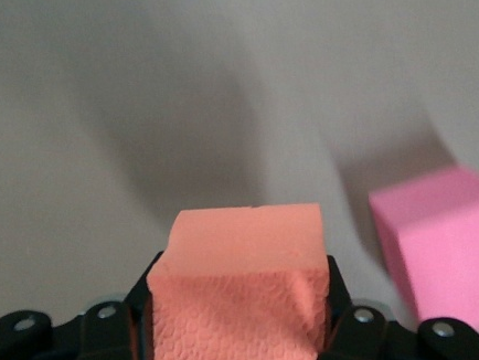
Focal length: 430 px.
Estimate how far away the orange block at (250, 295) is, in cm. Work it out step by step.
Real span ≈ 5.1 cm
Edges: (152, 295), (326, 295)
Span in pixels = 326 − 152 = 174 px
Distance from the camera = focal length × real span ÷ span in pixels = 430 × 5.1 ÷ 174 = 12.6 cm
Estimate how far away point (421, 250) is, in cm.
19.9
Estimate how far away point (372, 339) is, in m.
0.103
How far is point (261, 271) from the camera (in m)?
0.126
